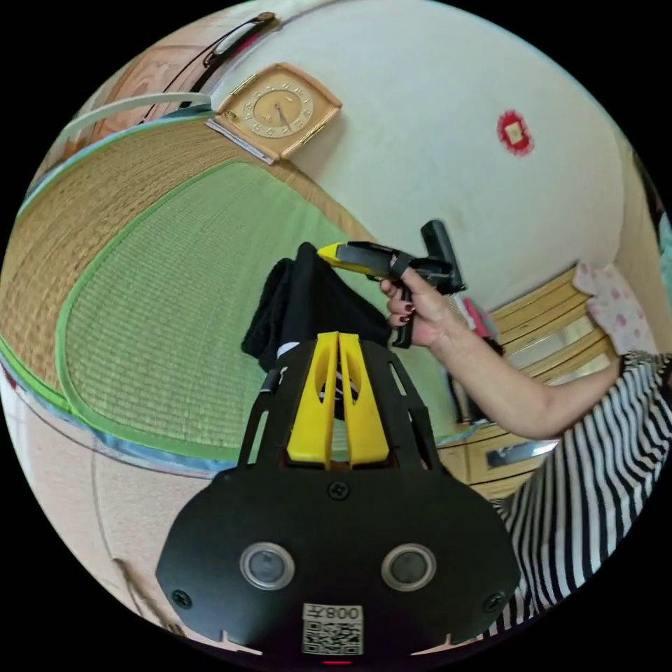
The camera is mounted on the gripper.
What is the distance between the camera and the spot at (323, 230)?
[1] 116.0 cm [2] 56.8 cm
2
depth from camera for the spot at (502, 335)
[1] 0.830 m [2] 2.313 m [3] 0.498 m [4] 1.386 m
4
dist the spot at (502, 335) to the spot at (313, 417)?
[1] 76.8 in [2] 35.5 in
1
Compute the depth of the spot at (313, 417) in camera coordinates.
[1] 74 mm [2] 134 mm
1
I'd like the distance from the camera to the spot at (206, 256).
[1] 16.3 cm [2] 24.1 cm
2
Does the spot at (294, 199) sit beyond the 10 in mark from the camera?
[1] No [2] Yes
2
